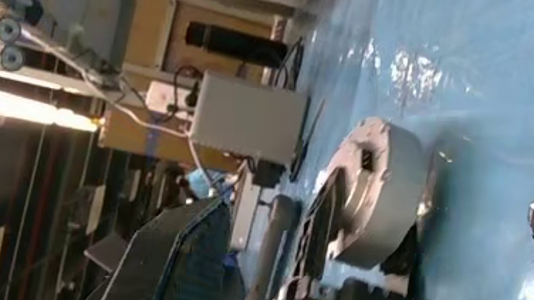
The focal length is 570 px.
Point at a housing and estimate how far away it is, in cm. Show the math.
Position in the image: (382, 182)
Endpoints: (350, 265), (390, 124)
Size in the image = sqrt((390 - 350)^2 + (265 - 124)^2) = 147 px
Actual size: about 8.4 cm
Distance from the camera = focal length * actual size / size in the image = 570 * 8.4 / 147 = 32.6 cm
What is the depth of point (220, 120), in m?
0.824
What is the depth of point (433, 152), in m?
0.352
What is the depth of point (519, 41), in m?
0.278
